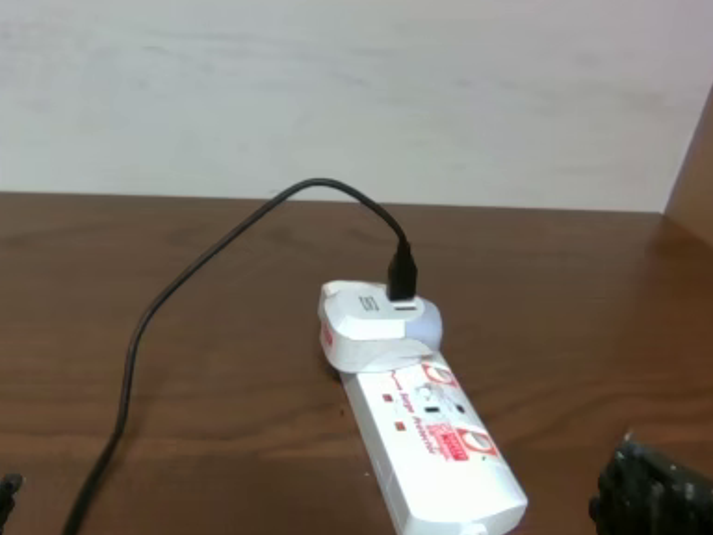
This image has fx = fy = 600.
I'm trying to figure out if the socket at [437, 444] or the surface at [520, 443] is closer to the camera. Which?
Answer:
The socket at [437, 444], I think.
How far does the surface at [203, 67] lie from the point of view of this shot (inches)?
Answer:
I'd estimate 21.2 in.
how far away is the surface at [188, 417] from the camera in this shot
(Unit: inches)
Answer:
I'd say 12.9 in.
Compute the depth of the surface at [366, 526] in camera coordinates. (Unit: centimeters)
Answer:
I'd estimate 28.4 cm.
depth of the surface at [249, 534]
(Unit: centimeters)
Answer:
It's about 27.0 cm away.
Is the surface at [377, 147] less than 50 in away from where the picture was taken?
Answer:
yes
